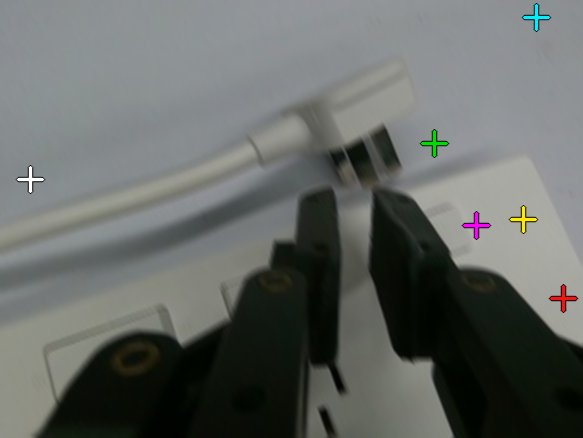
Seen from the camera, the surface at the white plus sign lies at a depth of 136 mm.
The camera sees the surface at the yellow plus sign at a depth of 115 mm.
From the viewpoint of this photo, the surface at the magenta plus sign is 114 mm away.
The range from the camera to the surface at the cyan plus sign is 164 mm.
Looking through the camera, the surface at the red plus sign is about 111 mm away.
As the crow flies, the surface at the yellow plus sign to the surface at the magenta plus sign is 16 mm.
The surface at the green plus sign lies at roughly 146 mm from the camera.
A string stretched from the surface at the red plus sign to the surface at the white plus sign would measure 172 mm.
